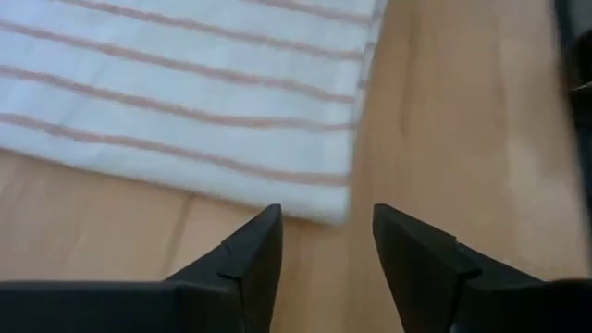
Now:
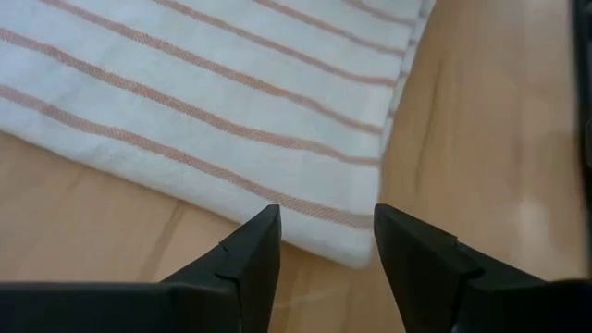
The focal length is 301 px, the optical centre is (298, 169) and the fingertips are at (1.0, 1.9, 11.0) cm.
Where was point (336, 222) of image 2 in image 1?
[314, 185]
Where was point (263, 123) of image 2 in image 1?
[240, 110]
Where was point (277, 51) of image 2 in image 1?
[248, 42]
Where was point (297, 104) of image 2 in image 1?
[271, 87]
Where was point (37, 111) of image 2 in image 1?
[45, 132]
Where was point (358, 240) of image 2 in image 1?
[337, 198]
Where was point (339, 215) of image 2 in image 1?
[317, 178]
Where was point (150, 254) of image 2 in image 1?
[169, 243]
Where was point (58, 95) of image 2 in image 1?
[60, 115]
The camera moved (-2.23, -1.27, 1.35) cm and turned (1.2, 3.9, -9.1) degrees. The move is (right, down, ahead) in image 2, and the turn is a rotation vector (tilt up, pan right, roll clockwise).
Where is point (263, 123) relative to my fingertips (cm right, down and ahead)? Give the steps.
Same point in image 1: (240, 110)
Lens distortion: small
Without the rotation = (240, 110) rotated by (-1.2, -3.9, 9.1) degrees = (229, 106)
Disparity in x = 229 - 263 = -34 px
Pixels from centre = 229 - 298 = -69 px
Depth = (focal length * move right - pixels from centre * move ahead) / disparity = (301 * (-2.23) - (-69) * 1.35) / (-34) = (-671.23 - (-93.15)) / (-34) = -578.08 / (-34) = 17.0 cm
Right of the camera = (x - centre x) * depth / focal length = (263 - 298) * 17.0 / 301 = -2.0 cm
Down from the camera = (y - centre y) * depth / focal length = (123 - 169) * 17.0 / 301 = -2.6 cm
Offset = (right, down, depth) - fingertips = (-2.0, -2.6, 17.0) - (1.0, 1.9, 11.0) = (-3.0, -4.5, 6.0) cm
Between the fingers? no
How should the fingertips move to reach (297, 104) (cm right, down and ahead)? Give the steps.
Same point in image 1: (271, 87)
Lens distortion: small
Without the rotation = (271, 87) rotated by (-1.2, -3.9, 9.1) degrees = (263, 88)
Disparity in x = 263 - 297 = -34 px
Pixels from centre = 263 - 298 = -35 px
Depth = (focal length * move right - pixels from centre * move ahead) / disparity = (301 * (-2.23) - (-35) * 1.35) / (-34) = (-671.23 - (-47.25)) / (-34) = -623.98 / (-34) = 18.4 cm
Right of the camera = (x - centre x) * depth / focal length = (297 - 298) * 18.4 / 301 = -0.1 cm
Down from the camera = (y - centre y) * depth / focal length = (104 - 169) * 18.4 / 301 = -4.0 cm
Offset = (right, down, depth) - fingertips = (-0.1, -4.0, 18.4) - (1.0, 1.9, 11.0) = (-1.1, -5.9, 7.4) cm
Between the fingers? no
